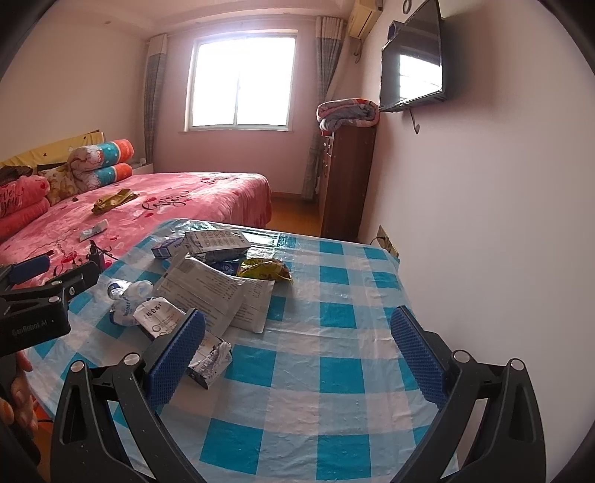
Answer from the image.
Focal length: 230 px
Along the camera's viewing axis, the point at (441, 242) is 0.658m out.
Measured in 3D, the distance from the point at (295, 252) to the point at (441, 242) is 0.508m.
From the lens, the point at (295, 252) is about 0.496m away.
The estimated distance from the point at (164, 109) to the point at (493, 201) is 3.468m.
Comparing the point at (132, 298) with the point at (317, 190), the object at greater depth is the point at (317, 190).
